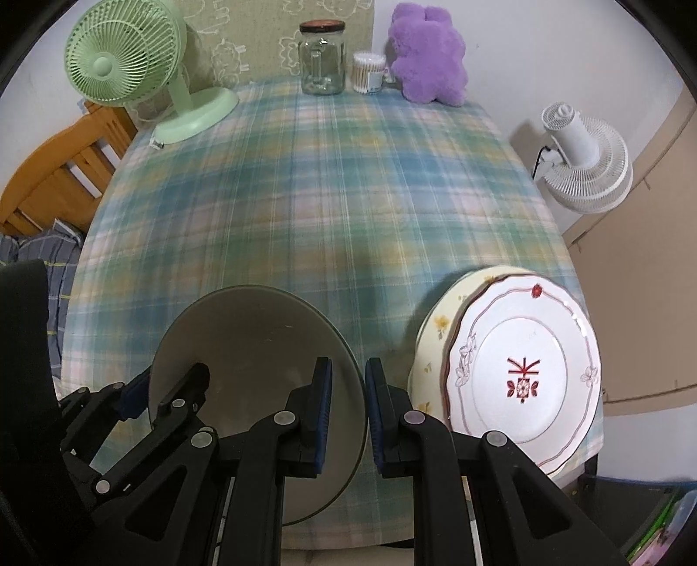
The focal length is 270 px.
[request] What depth does the camera see the cream flowered plate at (435, 331) at? In cm, please.
[reply] Roughly 19.1 cm.
[request] What's the z-distance of the red motif at (522, 370) from the camera? In cm, please.
[reply] It's roughly 19.5 cm from the lens.
[request] What's the camera's distance to pixel (282, 86)? In cm, please.
[reply] It's roughly 38.3 cm from the lens.
